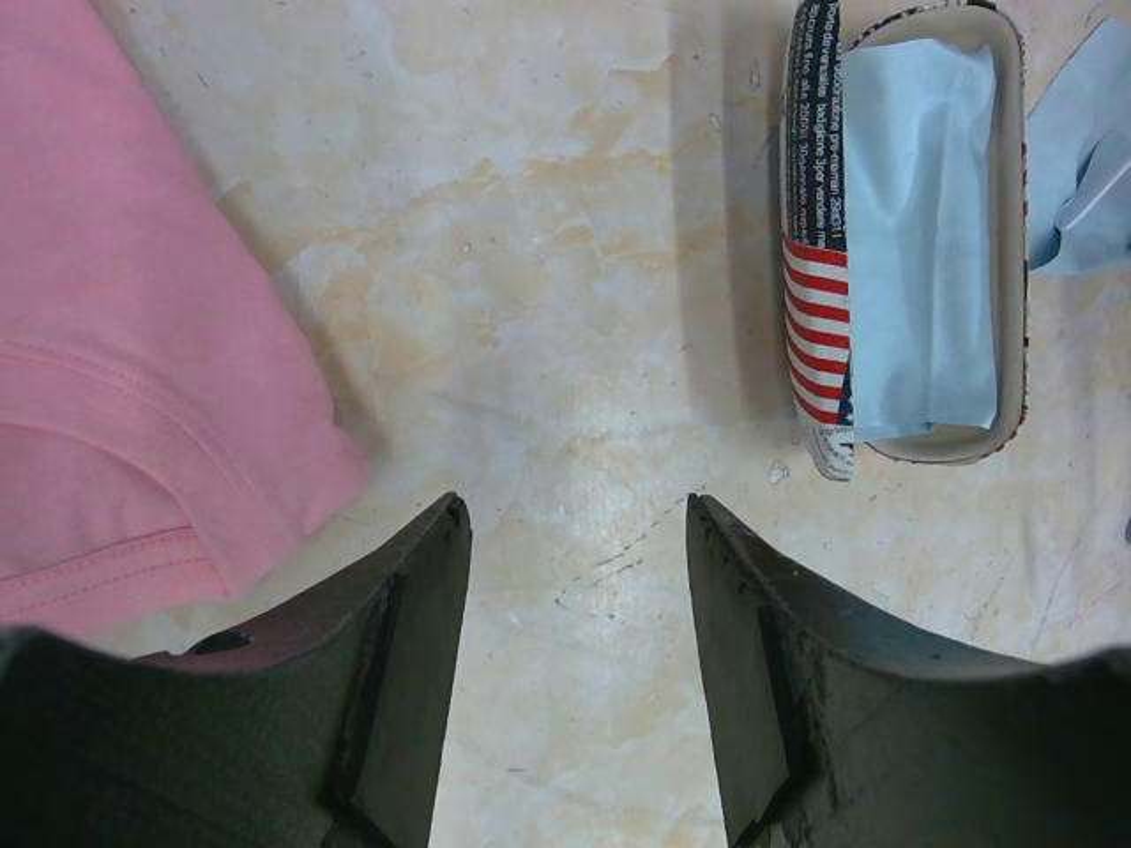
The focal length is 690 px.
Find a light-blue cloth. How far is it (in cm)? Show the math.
Pixel: (916, 96)
Edge pixels: (919, 41), (919, 431)
Size in the image = 431 - 41 = 390 px
Physical size: about 13.3 cm
Distance from the camera = focal length * physical size / size in the image = 690 * 13.3 / 390 = 23.5 cm
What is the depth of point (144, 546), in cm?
17.3
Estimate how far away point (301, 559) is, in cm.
20.4
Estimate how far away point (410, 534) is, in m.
0.121
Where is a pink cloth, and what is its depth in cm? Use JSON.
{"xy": [174, 454], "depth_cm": 17.4}
